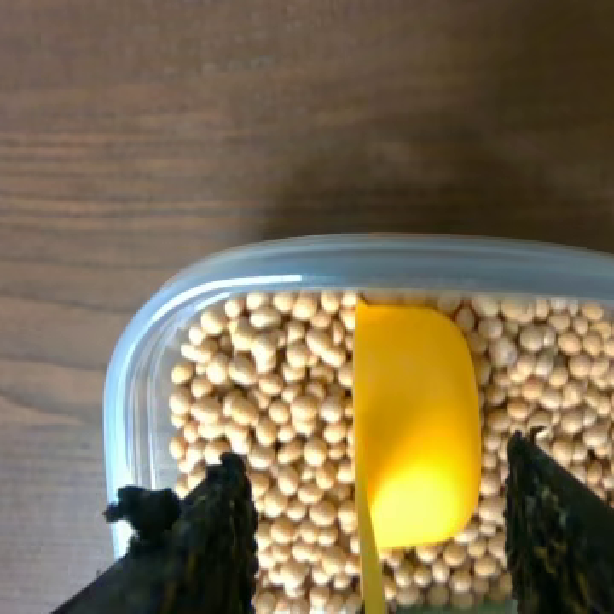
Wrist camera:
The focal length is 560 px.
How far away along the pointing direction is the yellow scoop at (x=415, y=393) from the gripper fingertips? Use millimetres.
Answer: It's 37 mm.
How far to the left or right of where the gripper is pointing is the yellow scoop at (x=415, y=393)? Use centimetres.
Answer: 1.2 cm right or so.
